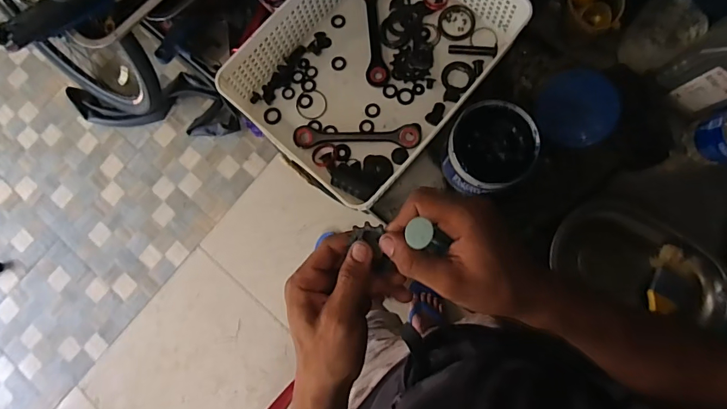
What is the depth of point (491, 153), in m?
0.494
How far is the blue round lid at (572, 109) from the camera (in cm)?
57.9
